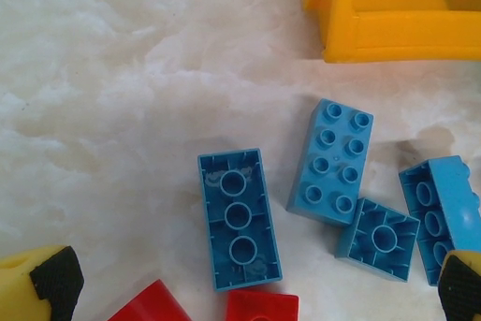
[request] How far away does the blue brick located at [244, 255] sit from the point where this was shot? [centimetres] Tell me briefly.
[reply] Around 17.4 cm.
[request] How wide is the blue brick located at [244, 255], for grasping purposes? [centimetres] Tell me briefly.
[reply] 3.1 cm or so.
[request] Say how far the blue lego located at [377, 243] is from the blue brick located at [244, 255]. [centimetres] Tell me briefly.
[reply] ~6.9 cm
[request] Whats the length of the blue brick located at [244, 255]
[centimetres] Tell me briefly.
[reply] It's 6.3 cm long.
